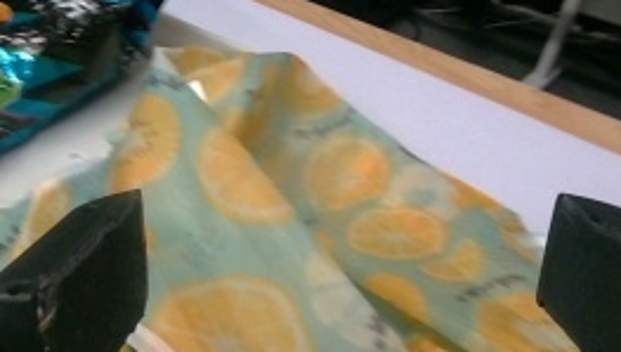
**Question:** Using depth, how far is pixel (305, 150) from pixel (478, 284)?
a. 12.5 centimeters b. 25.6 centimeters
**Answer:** a

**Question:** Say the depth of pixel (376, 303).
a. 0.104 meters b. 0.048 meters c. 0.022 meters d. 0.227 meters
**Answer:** d

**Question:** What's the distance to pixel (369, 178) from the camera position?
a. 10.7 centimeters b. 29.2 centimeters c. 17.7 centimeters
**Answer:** b

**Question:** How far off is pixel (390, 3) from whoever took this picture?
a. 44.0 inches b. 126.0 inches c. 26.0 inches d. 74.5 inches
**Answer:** d

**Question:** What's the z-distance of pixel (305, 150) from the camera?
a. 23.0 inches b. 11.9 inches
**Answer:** b

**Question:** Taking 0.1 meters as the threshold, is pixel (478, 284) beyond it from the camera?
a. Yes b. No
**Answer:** a

